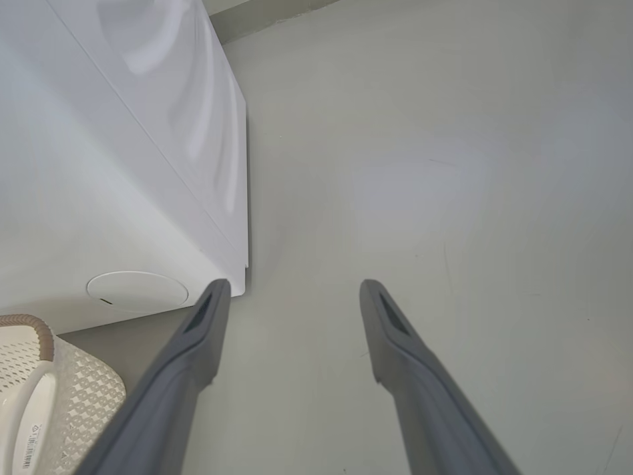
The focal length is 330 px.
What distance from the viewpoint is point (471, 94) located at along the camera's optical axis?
49.5 centimetres

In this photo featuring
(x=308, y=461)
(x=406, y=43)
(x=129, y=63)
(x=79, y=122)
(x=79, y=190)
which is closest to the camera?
(x=79, y=122)

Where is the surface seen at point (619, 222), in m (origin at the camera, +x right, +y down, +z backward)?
(0.308, -0.015, -0.348)

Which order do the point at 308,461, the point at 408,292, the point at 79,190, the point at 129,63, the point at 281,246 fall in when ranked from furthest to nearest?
the point at 281,246, the point at 408,292, the point at 308,461, the point at 129,63, the point at 79,190

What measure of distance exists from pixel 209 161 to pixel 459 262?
11.77 inches

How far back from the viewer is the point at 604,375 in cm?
28.5

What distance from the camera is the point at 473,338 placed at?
0.325m

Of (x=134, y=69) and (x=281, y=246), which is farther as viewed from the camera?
(x=281, y=246)

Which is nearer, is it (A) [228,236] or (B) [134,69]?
(B) [134,69]

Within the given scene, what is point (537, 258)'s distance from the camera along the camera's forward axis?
35.0 cm

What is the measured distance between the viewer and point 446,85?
51.8 centimetres

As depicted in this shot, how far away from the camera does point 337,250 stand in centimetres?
41.2

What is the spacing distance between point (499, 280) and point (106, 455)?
37.1 centimetres

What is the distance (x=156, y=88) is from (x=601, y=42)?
2.010ft

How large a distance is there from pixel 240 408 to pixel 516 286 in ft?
1.013

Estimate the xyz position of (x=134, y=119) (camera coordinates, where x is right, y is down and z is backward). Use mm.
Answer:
(-139, -91, -236)

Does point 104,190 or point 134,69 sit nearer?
point 104,190

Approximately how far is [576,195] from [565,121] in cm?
11.9

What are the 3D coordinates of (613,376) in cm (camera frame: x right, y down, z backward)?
(24.7, 11.6, -28.3)

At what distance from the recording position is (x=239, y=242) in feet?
1.306

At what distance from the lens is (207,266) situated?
1.051 ft

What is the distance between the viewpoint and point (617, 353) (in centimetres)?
29.1

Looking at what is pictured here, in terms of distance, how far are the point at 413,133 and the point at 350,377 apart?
1.128 ft
